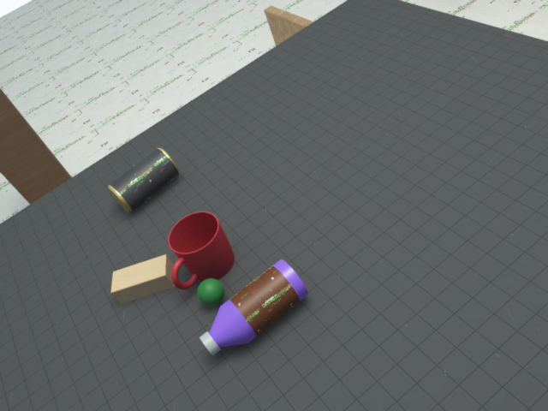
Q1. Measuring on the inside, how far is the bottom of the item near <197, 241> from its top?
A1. 0.08 m

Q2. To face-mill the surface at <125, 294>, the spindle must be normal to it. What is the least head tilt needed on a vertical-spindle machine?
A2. 90°

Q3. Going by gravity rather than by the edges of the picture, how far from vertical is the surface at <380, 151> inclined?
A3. 90°

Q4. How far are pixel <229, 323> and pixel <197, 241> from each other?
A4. 0.20 m

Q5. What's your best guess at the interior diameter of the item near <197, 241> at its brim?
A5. 0.08 m

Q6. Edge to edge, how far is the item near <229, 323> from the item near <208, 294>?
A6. 0.03 m

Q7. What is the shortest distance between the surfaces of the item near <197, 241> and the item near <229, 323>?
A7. 0.07 m

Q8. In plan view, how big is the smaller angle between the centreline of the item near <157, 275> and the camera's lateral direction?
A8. 9°

